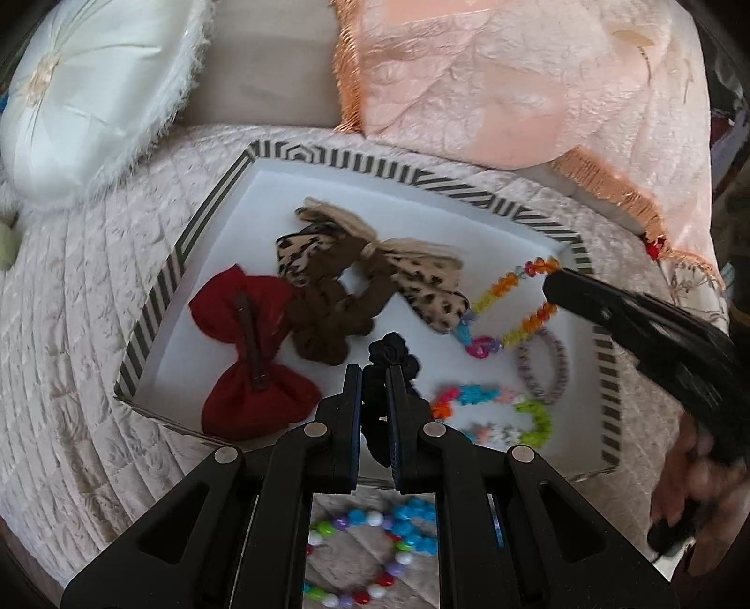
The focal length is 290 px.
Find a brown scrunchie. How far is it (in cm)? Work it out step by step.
Position in the image: (324, 314)
Edge pixels: (307, 282), (373, 324)
Size in pixels = √((373 − 307)² + (324 − 282)²) = 78 px
True size ≈ 4.6 cm
Distance = focal length × true size / size in pixels = 290 × 4.6 / 78 = 17.1 cm
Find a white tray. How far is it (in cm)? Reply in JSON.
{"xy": [170, 368], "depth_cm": 14.7}
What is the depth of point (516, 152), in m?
0.290
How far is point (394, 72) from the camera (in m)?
0.237
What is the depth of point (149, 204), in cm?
20.6
